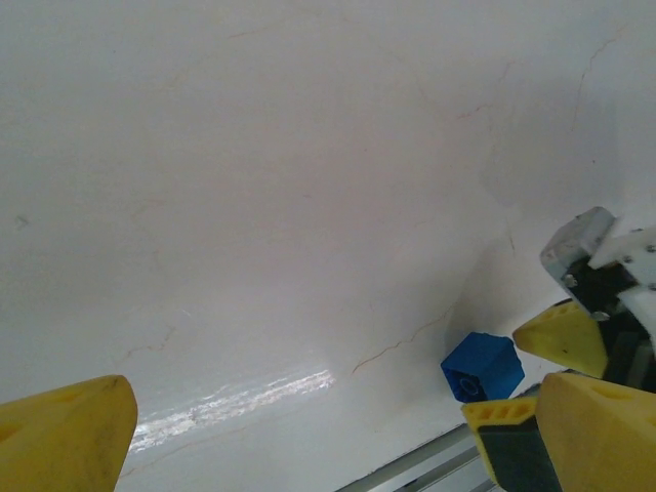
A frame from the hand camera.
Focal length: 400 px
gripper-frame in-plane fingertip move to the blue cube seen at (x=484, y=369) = right 3.7 inches, down 4.1 inches
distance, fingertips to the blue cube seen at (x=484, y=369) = 7.4 inches
